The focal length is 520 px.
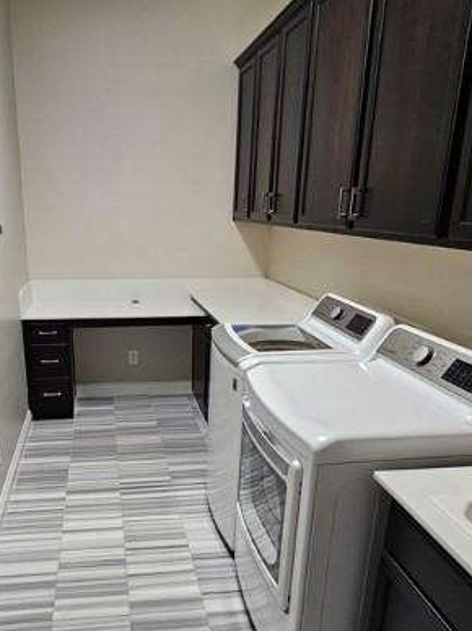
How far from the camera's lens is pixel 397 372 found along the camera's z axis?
1912 millimetres

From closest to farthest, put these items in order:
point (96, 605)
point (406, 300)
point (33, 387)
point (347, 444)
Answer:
1. point (347, 444)
2. point (96, 605)
3. point (406, 300)
4. point (33, 387)

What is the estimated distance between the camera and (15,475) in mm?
2787

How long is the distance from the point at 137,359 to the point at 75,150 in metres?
1.59

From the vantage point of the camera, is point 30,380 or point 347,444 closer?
point 347,444

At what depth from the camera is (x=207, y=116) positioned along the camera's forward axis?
13.0 ft

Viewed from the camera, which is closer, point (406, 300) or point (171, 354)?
point (406, 300)

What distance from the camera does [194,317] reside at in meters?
3.56

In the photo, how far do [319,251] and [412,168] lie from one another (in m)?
1.60

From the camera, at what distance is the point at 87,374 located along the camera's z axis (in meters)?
4.02

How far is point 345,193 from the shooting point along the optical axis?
6.97 feet

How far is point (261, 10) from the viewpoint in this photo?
391cm

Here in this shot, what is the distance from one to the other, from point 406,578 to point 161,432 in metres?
2.41

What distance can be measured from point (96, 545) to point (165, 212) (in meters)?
2.52

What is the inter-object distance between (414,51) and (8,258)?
2.35m

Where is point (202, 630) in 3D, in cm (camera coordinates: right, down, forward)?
(-13, 120, 187)

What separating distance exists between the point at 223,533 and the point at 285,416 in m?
1.10

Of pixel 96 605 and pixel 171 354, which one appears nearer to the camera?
pixel 96 605

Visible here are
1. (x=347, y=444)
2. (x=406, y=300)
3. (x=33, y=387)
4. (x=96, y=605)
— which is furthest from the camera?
(x=33, y=387)

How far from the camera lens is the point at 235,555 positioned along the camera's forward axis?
2109 mm

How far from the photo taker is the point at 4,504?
2.46 meters

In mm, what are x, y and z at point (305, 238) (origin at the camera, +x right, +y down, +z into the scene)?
(413, -464, 3550)

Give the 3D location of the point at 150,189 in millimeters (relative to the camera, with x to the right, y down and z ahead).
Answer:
(-660, -903, 3963)
